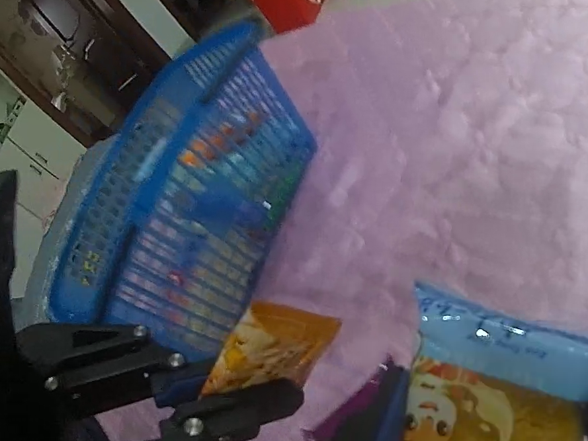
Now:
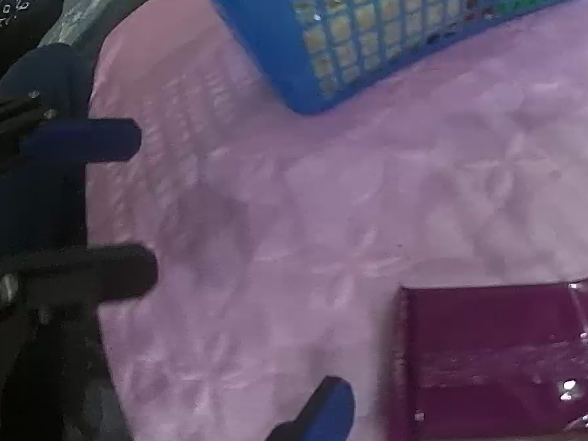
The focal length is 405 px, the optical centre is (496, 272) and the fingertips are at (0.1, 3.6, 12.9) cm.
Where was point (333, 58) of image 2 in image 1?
[209, 340]
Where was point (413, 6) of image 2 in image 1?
[220, 285]
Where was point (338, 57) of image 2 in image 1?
[212, 337]
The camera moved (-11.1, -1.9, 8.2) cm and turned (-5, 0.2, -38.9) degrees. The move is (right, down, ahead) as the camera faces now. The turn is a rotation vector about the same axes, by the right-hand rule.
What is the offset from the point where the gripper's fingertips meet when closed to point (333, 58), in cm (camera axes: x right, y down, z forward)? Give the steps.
Match in image 1: (209, 340)
Lens distortion: too large to triangulate
Depth ≈ 13.6 cm
Right of the camera ≈ -6.5 cm
Down from the camera ≈ -8.6 cm
Offset = (right, down, depth) − fingertips = (-6.5, -8.6, 13.6) − (0.1, 3.6, 12.9) = (-6.6, -12.2, 0.7) cm
Would the fingertips close on that exact spot? no
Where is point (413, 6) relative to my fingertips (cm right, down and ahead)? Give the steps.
Match in image 1: (220, 285)
Lens distortion: too large to triangulate
Depth ≈ 13.8 cm
Right of the camera ≈ -3.4 cm
Down from the camera ≈ -10.9 cm
Offset = (right, down, depth) − fingertips = (-3.4, -10.9, 13.8) − (0.1, 3.6, 12.9) = (-3.5, -14.5, 0.9) cm
Would the fingertips close on that exact spot? no
